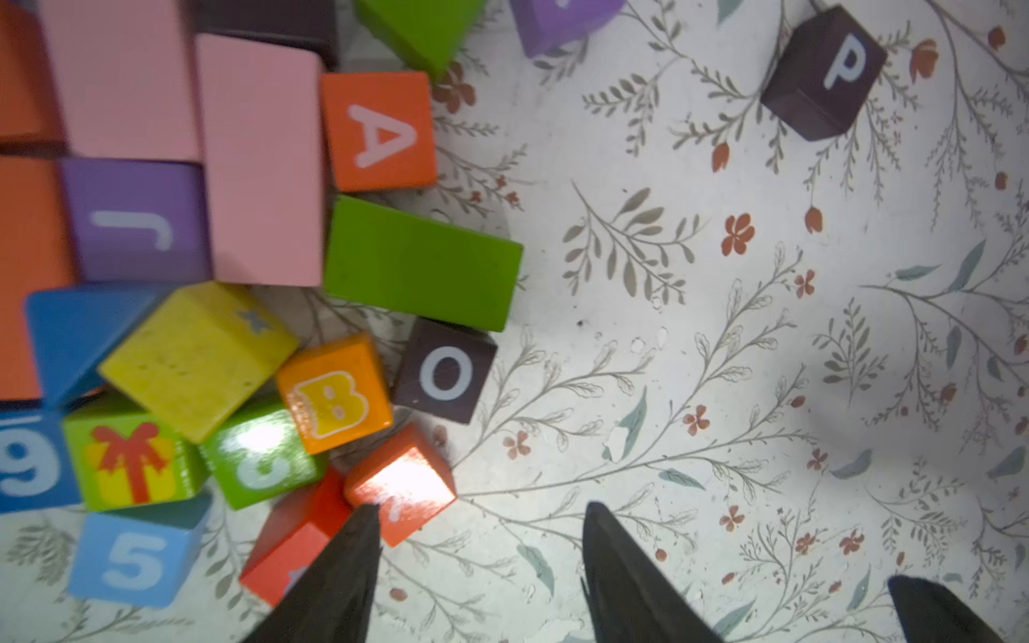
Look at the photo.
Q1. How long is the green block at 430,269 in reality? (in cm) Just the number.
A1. 6.0

